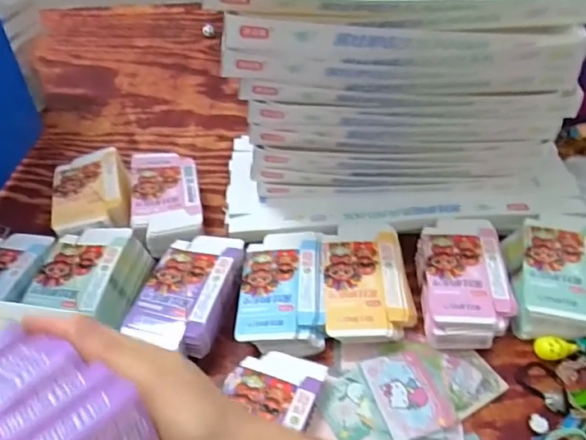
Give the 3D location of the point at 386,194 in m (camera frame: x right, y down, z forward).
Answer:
(0.117, -0.032, 0.629)

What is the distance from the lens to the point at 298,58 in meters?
0.47

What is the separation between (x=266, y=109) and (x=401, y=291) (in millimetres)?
247

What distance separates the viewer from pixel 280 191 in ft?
2.13

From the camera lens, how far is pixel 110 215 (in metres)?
0.63

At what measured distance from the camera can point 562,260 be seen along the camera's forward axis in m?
0.55

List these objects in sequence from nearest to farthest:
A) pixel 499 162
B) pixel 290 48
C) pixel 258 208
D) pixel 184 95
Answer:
pixel 290 48, pixel 499 162, pixel 258 208, pixel 184 95

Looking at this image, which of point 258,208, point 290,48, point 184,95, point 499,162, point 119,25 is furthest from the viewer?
point 119,25

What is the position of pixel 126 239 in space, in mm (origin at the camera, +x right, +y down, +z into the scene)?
(-197, 23, 595)

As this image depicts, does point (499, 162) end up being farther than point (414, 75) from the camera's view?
Yes

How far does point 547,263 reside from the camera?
55.5cm

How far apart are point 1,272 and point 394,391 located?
1.479ft

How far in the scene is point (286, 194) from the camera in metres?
0.65

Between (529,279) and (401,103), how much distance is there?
0.771 feet

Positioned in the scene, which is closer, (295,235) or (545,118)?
(545,118)

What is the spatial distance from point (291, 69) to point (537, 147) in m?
0.29

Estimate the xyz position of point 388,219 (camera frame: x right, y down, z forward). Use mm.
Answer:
(118, -1, 622)

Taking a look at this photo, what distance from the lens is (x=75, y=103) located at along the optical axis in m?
0.89

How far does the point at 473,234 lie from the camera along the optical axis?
59.4cm

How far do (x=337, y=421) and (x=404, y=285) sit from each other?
16.6 centimetres

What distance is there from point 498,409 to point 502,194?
0.27 metres

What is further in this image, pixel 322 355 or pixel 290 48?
pixel 322 355

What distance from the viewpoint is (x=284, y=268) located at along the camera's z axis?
57.4 centimetres
